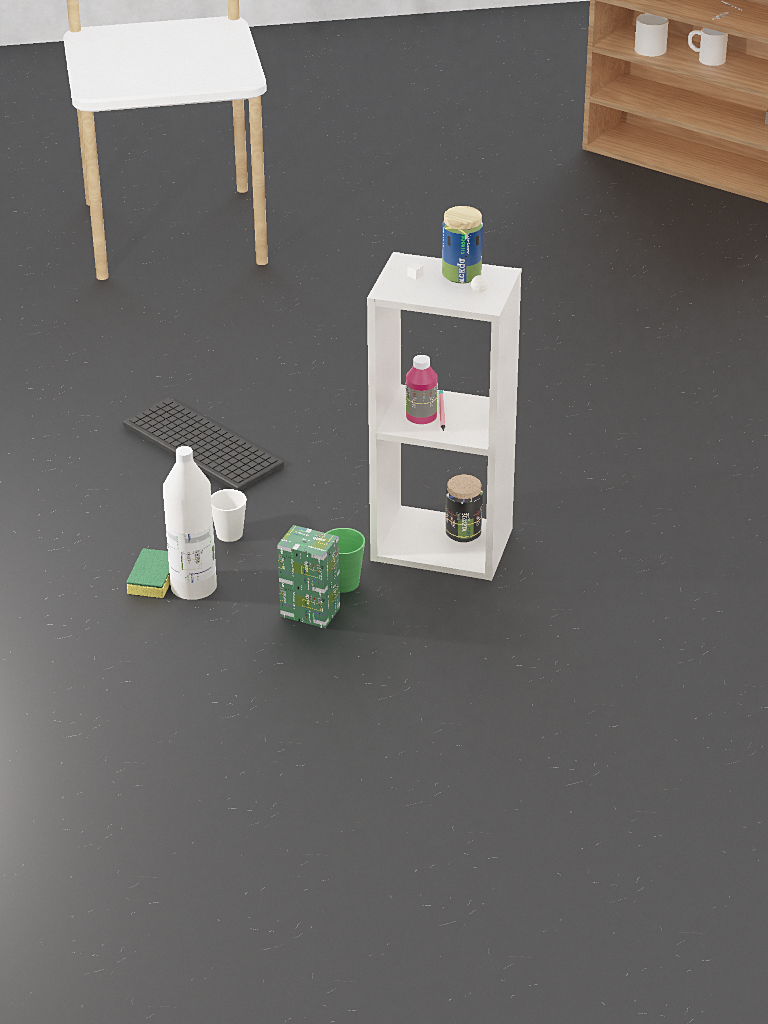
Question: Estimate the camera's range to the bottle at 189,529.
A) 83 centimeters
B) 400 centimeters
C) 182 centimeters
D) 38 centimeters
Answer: B

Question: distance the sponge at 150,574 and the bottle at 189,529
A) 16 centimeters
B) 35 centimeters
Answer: A

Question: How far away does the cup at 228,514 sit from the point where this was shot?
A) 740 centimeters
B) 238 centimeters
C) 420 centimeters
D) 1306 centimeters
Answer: C

